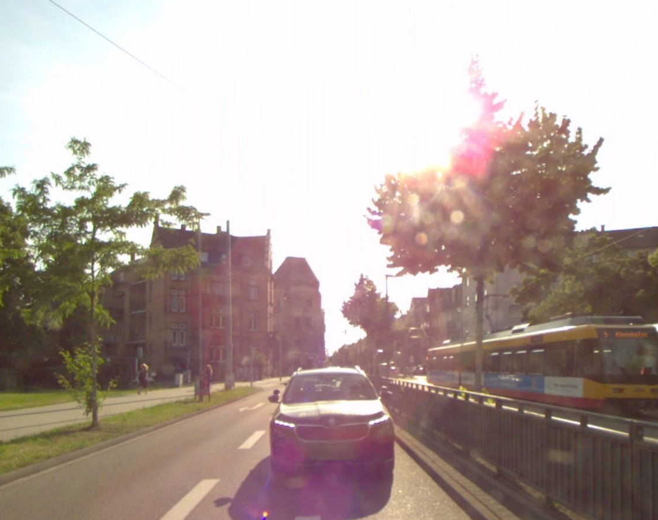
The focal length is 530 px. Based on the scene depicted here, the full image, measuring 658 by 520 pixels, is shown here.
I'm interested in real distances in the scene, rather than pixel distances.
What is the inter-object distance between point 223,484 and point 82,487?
2.12 m

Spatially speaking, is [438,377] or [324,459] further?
[438,377]

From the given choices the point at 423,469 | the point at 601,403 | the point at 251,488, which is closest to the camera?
the point at 251,488

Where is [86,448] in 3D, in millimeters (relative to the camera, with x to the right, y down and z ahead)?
(-5017, 3837, 10350)

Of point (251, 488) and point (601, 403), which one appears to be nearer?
point (251, 488)

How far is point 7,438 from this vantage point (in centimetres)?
1156

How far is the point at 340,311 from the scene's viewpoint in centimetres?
2978

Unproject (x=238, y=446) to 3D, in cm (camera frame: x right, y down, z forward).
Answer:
(-199, 406, 1116)

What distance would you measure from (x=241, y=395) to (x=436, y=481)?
2469 centimetres

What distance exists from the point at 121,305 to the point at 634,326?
66227 millimetres

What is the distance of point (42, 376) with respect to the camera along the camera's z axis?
115ft

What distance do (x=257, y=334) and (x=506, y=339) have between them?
136 ft

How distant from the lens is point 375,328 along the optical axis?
90.4 ft

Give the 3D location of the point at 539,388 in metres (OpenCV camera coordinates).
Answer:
(8.10, 4.89, 20.06)

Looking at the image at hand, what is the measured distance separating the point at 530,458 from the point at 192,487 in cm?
469

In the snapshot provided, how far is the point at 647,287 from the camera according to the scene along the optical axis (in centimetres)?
4454

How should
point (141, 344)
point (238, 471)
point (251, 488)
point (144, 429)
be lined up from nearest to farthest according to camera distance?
point (251, 488) < point (238, 471) < point (144, 429) < point (141, 344)

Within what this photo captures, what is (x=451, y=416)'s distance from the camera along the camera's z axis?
8.46 m

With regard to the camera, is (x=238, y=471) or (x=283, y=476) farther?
(x=238, y=471)

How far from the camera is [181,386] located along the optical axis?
36520 mm

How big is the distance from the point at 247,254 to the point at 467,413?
57.1m

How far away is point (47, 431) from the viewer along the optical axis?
42.3ft

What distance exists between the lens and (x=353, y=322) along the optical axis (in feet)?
93.2
